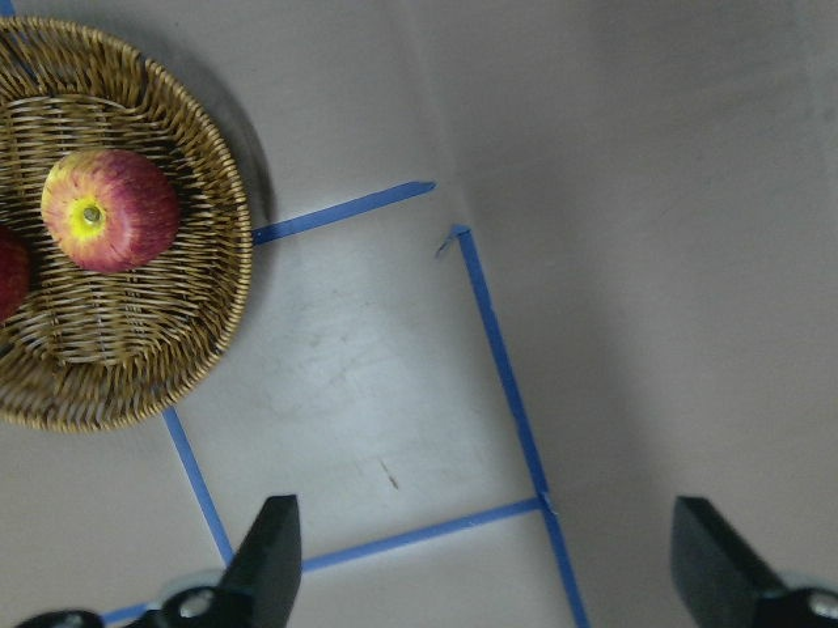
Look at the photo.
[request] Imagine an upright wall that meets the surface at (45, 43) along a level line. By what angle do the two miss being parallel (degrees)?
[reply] 49 deg
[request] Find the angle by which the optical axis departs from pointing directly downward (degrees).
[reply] 14 deg
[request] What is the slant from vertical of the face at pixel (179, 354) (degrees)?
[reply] 45 deg
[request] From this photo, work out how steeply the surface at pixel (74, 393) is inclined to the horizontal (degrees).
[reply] 41 deg
